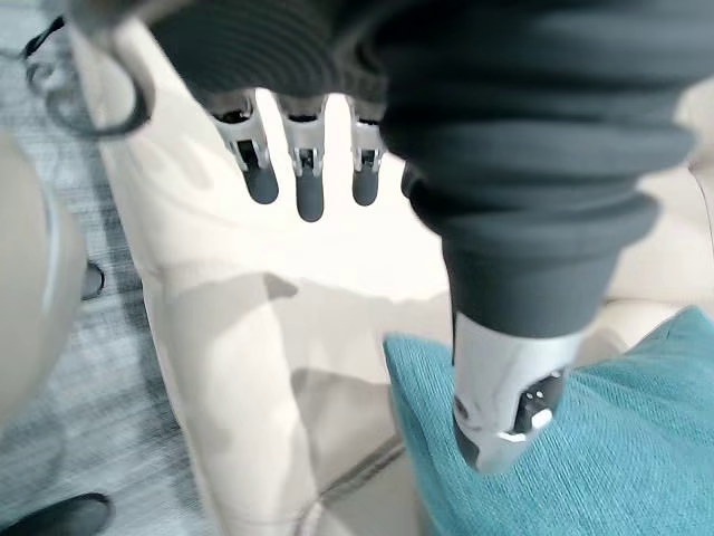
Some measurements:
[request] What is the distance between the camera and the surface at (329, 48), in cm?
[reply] ~6.5 cm
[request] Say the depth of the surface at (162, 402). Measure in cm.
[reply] ~52.7 cm
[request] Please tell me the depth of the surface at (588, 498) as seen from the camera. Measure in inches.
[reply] ~5.1 in
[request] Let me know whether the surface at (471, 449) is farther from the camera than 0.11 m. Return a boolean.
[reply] false
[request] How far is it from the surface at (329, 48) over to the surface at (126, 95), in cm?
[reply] ~22.6 cm
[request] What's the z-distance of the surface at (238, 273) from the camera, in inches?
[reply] ~9.0 in
